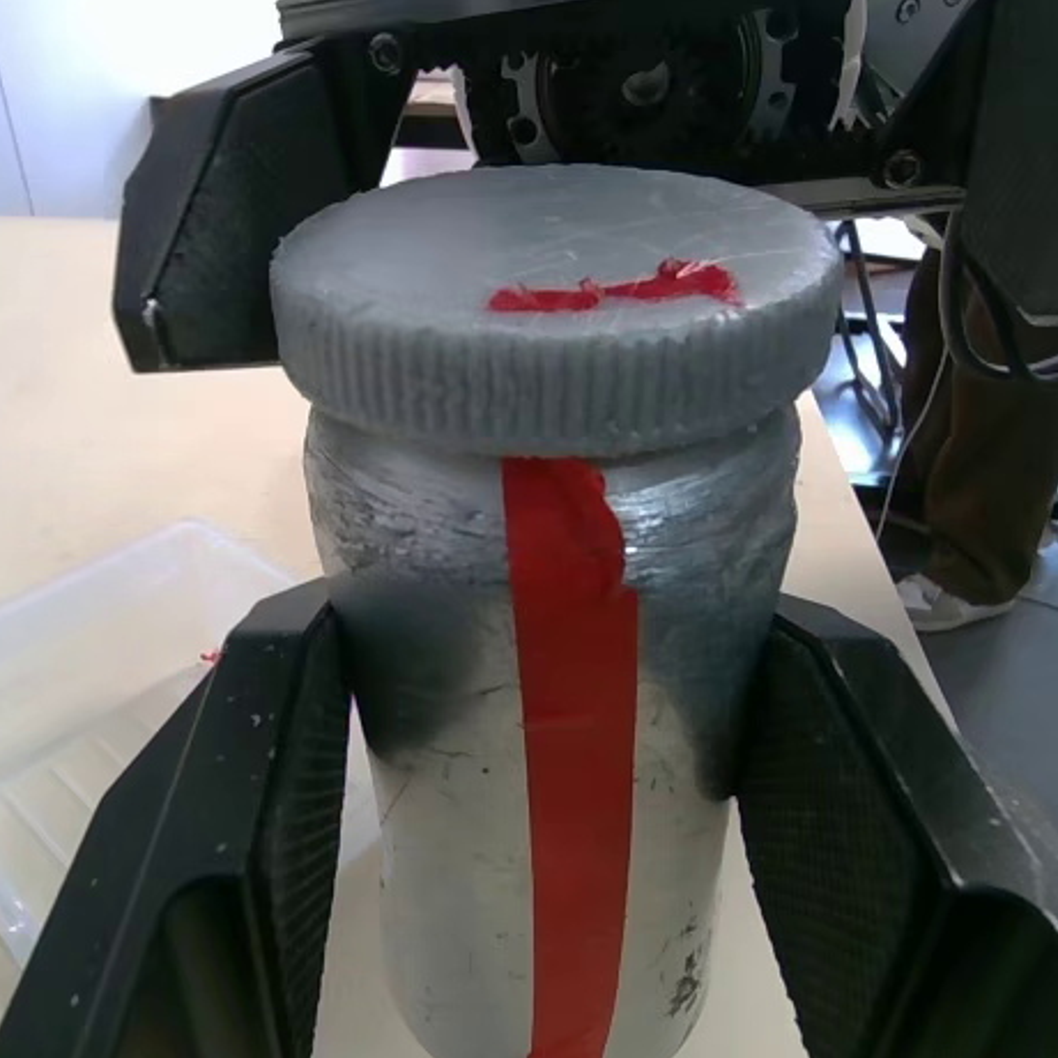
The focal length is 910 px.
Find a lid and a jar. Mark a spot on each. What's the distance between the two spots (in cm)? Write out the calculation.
Lid: pixel (553, 290), depth ≈ 6.6 cm
Jar: pixel (557, 856), depth ≈ 8.3 cm
Offset in the image plane ≈ 4.7 cm
Depth offset = 8.3 − 6.6 = 1.7 cm
Distance = √(offset in the image plane² + depth offset²) = √(4.7² + 1.7²) = 5.0 cm
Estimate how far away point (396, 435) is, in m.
0.067
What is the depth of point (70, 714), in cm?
27.4
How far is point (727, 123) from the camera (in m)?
0.113
